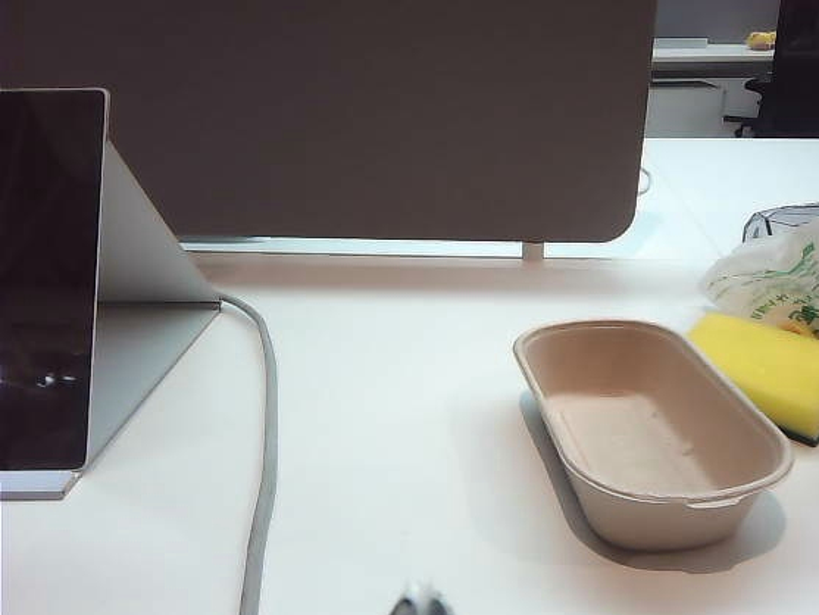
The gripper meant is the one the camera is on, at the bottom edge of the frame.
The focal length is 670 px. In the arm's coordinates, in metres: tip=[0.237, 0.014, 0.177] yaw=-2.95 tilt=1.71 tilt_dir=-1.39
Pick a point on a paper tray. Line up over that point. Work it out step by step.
Paper tray: at (649, 425)
Spot straight below the gripper: below the picture
Gap right in the picture ≈ 0.100 m
Gap up in the picture ≈ 0.296 m
Picture right, in the arm's axes = (cos(yaw), sin(yaw)) = (cos(-2.95), sin(-2.95)) = (-0.982, -0.190)
Picture up, in the arm's axes = (-sin(yaw), cos(yaw)) = (0.190, -0.982)
Move = gap right · picture right + gap up · picture up = 0.100 · (-0.982, -0.190) + 0.296 · (0.190, -0.982) = (-0.042, -0.310) m
New position = tip + move = (0.237, 0.014) + (-0.042, -0.310) = (0.195, -0.296) m
Length of the move = √((-0.042)² + (-0.310)²) = 0.313 m
Already lined up (within 0.02 m)? 0.313 ≥ 0.02, so no
